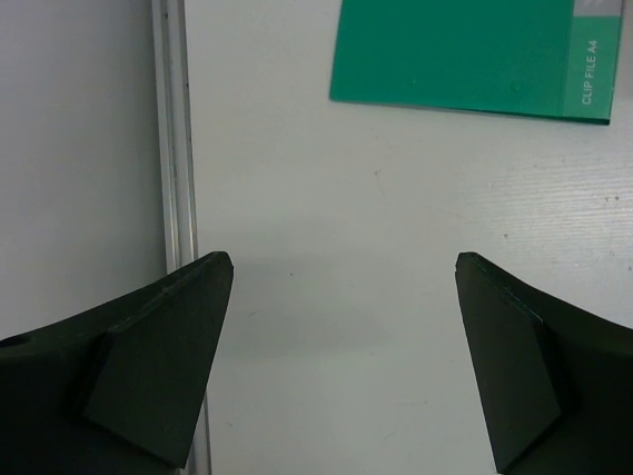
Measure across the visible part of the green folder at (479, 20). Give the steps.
True size: about 23.4 cm
Edge pixels: (342, 9), (619, 32)
Apparent size = sqrt((619 - 342)^2 + (32 - 9)^2) = 278 px
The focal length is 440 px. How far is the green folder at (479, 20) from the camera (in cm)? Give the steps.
Distance = focal length * true size / apparent size = 440 * 23.4 / 278 = 37.0 cm
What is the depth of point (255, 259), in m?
0.404
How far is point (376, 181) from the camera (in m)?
0.388
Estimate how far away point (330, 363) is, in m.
0.388
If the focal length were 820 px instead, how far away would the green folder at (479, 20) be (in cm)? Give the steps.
Distance = focal length * true size / apparent size = 820 * 23.4 / 278 = 69.0 cm
